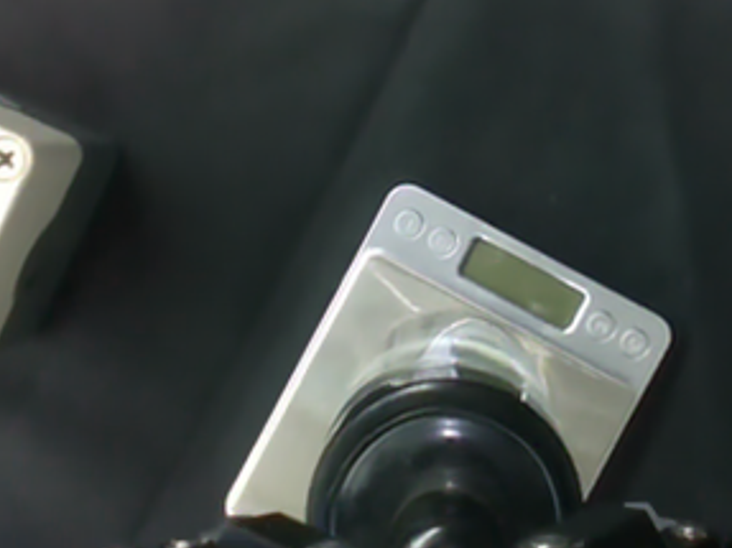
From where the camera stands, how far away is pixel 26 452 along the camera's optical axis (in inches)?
16.12

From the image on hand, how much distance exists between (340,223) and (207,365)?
0.219 feet

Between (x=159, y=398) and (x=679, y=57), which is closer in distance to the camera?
(x=679, y=57)

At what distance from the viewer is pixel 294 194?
0.40 metres

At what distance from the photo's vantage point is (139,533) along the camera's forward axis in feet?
1.34

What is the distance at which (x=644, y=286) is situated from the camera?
1.278ft

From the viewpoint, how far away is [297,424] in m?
0.39

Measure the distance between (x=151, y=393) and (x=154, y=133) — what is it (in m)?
0.09

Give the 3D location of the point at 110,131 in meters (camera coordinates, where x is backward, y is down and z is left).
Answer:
(-0.397, -0.049, 0.086)

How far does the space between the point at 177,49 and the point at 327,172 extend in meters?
0.07

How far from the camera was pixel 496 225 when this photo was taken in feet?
1.28

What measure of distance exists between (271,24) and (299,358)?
114mm

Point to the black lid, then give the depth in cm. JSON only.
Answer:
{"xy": [452, 454], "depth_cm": 23.9}

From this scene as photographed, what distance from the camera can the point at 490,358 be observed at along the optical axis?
0.999ft

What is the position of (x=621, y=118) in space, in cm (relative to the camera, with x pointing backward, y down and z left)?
(-38.4, -5.3, -8.7)

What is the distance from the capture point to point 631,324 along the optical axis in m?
0.38

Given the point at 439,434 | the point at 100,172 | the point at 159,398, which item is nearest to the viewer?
the point at 439,434
